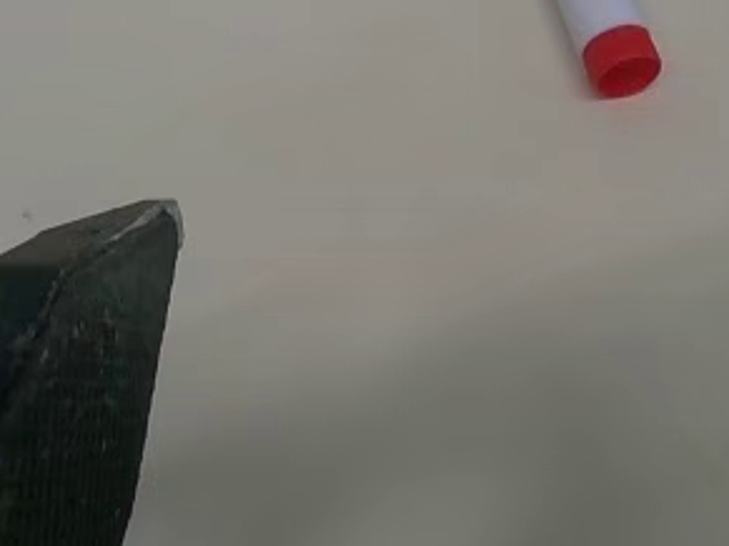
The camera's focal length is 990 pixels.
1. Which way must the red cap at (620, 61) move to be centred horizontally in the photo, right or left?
Left.
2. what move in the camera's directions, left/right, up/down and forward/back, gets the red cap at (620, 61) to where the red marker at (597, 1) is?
Left: 0.003 m, up: 0.012 m and forward: 0.008 m.
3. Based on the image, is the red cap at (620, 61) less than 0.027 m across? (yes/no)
Yes.
